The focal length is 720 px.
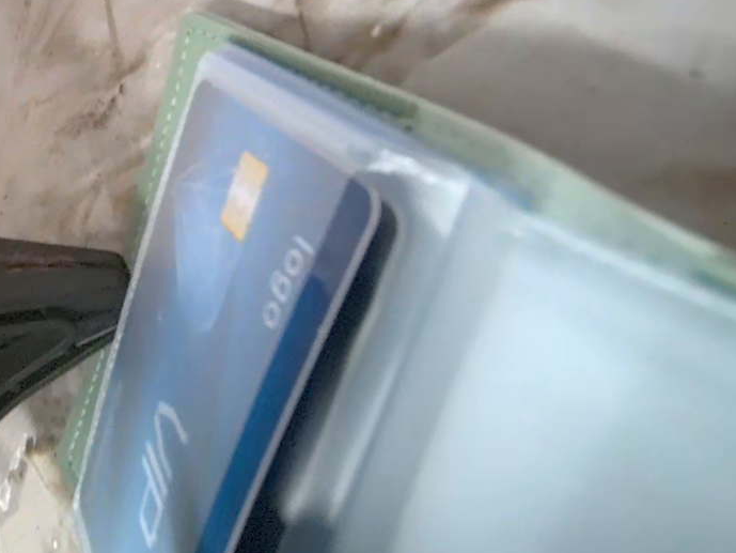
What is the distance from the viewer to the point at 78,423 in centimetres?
16.1

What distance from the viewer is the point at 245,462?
0.314ft

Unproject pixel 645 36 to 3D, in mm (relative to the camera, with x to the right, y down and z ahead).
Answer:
(29, -26, 97)

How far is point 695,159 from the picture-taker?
0.095 meters

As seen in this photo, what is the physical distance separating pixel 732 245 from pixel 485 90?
0.103 feet

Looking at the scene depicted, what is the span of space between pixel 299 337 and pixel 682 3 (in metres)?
0.055

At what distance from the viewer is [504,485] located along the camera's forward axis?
0.089m

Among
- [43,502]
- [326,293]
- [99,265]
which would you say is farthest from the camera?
[43,502]

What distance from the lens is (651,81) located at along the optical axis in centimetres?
9.7

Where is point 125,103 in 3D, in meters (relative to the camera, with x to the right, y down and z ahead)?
(-0.052, -0.036, 0.151)

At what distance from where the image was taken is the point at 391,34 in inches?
4.52

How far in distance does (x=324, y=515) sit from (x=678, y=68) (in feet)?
0.204

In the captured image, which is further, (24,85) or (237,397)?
(24,85)

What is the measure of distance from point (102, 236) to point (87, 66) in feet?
0.131

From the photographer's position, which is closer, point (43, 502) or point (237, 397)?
point (237, 397)

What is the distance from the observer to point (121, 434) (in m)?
0.124

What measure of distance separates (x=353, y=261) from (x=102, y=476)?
0.072 m

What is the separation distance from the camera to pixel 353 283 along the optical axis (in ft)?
0.295

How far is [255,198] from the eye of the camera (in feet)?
0.333

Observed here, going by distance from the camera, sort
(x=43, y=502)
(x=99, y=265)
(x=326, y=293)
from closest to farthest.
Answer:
1. (x=326, y=293)
2. (x=99, y=265)
3. (x=43, y=502)

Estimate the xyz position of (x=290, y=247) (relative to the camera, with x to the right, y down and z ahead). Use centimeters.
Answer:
(-1.0, -0.3, 9.4)

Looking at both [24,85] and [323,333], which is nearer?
[323,333]

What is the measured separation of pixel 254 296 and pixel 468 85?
4.0cm
